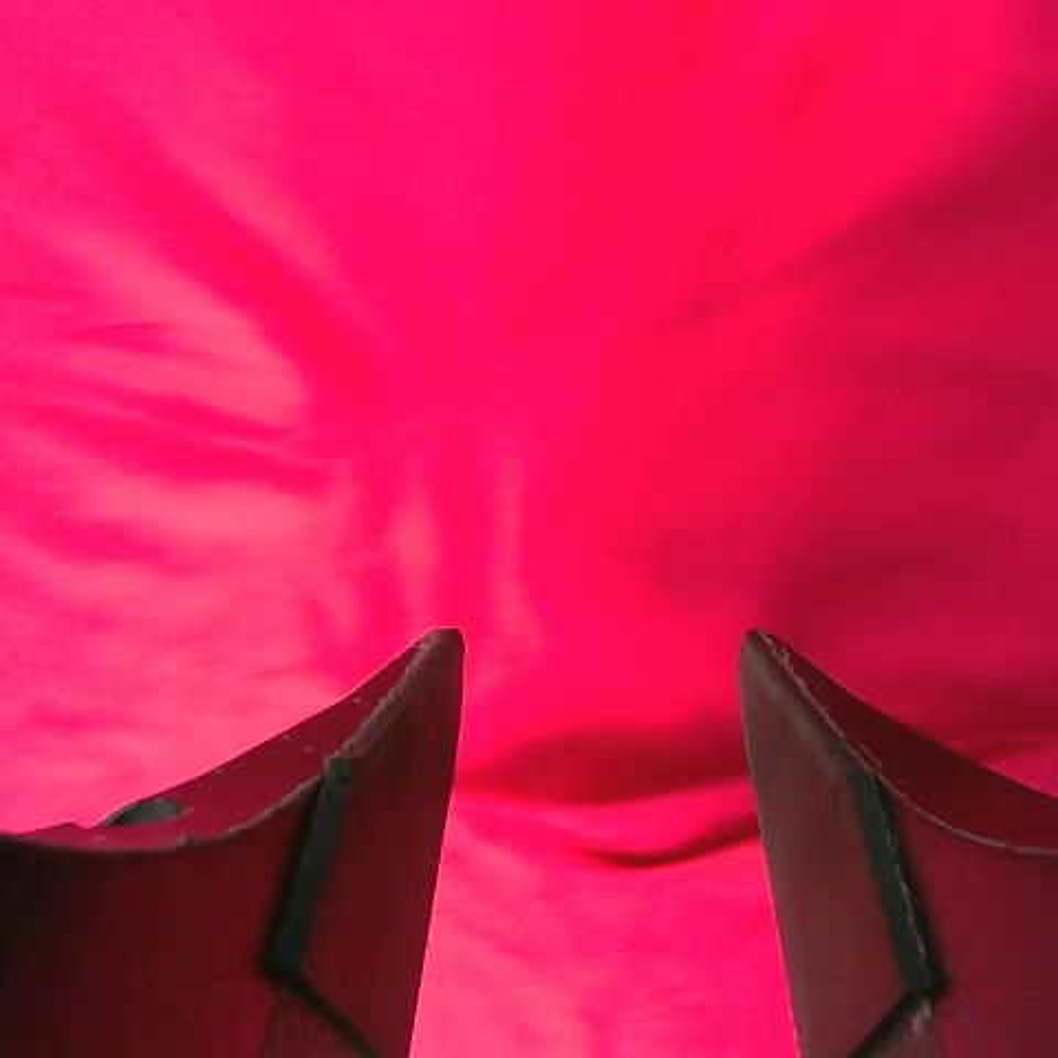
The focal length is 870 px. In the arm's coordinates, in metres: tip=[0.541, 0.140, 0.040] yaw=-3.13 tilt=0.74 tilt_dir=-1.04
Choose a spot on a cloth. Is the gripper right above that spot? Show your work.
Cloth: at (616, 336)
Where the gripper would land: (649, 610)
Gap right in the image: about -0.005 m
Gap up in the image: about 0.052 m
Image right, in the arm's axes = (cos(yaw), sin(yaw)) = (cos(-3.13), sin(-3.13)) = (-1.000, -0.012)
Image up, in the arm's axes = (-sin(yaw), cos(yaw)) = (0.012, -1.000)
Move = gap right * image right + gap up * image up = -0.005 * (-1.000, -0.012) + 0.052 * (0.012, -1.000) = (0.006, -0.052) m
New position = tip + move = (0.541, 0.140) + (0.006, -0.052) = (0.547, 0.088) m
Distance to move = sqrt(0.006^2 + (-0.052)^2) = 0.052 m
Lined up (within 0.02 m)? 0.052 >= 0.02, so no
